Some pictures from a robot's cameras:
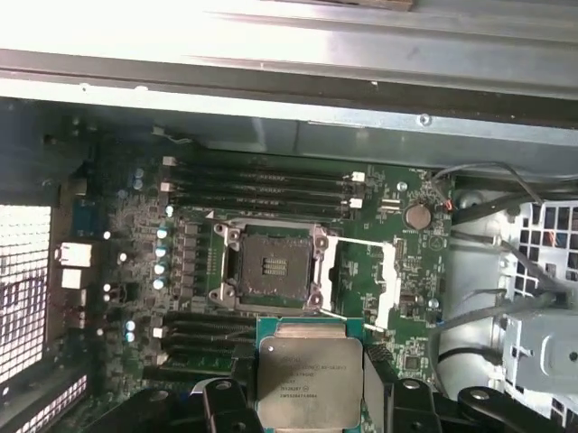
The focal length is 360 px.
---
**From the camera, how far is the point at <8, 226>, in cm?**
21.9 cm

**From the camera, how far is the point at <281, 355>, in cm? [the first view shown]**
14.2 cm

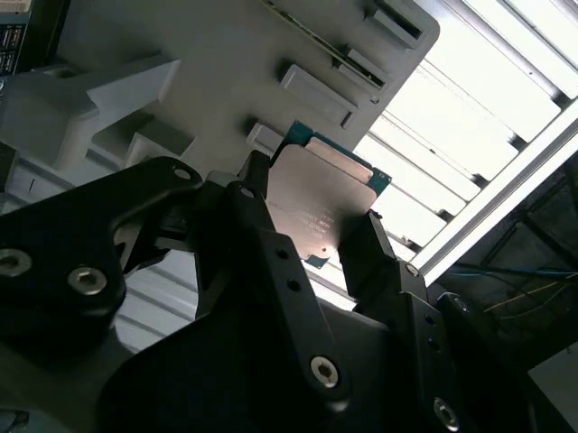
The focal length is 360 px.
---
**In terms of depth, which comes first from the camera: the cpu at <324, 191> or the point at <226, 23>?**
the cpu at <324, 191>

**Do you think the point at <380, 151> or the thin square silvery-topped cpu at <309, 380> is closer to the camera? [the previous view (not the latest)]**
the thin square silvery-topped cpu at <309, 380>

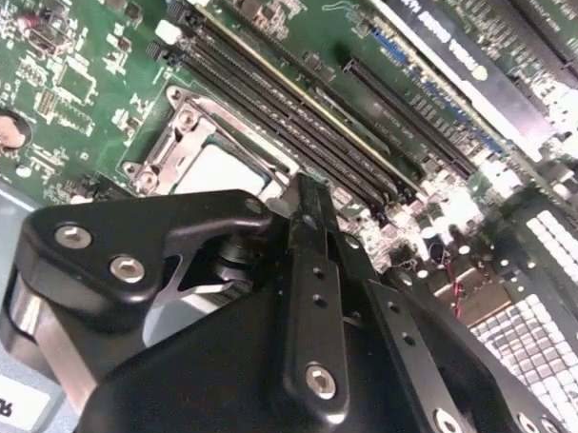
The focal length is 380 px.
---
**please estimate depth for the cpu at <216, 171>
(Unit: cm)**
21.3 cm

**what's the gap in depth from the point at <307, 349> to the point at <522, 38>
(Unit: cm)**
10.6 cm

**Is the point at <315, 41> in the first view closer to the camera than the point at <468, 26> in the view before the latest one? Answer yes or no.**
no

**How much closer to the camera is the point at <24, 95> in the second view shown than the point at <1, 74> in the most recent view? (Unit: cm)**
7.3 cm

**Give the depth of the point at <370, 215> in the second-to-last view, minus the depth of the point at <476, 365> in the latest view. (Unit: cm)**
5.1 cm

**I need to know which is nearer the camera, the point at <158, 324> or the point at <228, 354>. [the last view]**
the point at <228, 354>

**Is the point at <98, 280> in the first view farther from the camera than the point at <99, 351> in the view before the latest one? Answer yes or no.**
yes

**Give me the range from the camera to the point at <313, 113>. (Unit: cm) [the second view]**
26.1 cm

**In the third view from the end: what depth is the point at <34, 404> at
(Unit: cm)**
22.8 cm

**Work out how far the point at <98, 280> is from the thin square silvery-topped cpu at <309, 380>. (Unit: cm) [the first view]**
22.2 cm

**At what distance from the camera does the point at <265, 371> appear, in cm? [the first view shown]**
14.2 cm

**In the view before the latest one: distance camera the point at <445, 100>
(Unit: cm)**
26.5 cm

